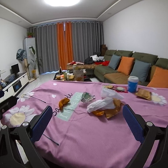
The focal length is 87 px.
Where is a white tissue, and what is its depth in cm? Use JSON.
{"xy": [100, 104], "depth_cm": 27.3}
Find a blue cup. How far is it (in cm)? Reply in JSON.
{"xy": [132, 84], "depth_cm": 38.1}
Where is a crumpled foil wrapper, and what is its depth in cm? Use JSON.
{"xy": [88, 97], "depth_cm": 33.8}
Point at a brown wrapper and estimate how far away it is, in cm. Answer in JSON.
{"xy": [114, 109], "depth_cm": 26.4}
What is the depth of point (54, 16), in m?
2.42
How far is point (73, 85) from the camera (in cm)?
50.8
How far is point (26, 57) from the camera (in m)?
2.64
